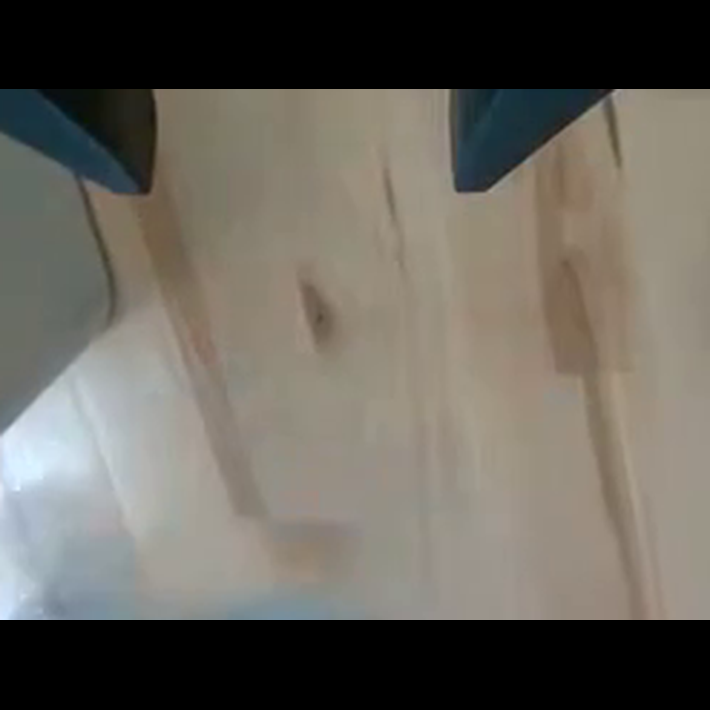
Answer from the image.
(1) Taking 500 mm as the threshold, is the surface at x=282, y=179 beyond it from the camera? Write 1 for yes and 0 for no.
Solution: 0
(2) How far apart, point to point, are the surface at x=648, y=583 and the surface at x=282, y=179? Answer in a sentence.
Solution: In the real scene, the surface at x=648, y=583 and the surface at x=282, y=179 are separated by 145 mm, point to point.
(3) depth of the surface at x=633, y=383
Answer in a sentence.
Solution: Looking through the camera, the surface at x=633, y=383 is about 228 mm away.
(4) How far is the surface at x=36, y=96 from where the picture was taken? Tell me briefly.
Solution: The surface at x=36, y=96 is at a depth of 83 mm.
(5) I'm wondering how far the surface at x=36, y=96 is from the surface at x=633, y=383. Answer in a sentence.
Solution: The 3D distance between the surface at x=633, y=383 and the surface at x=36, y=96 comes to 177 mm.
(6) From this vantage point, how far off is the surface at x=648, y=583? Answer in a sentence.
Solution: The estimated depth of the surface at x=648, y=583 from the camera is 255 mm.
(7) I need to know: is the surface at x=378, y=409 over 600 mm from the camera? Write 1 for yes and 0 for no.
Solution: 0
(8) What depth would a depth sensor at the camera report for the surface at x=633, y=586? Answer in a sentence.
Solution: The camera sees the surface at x=633, y=586 at a depth of 257 mm.
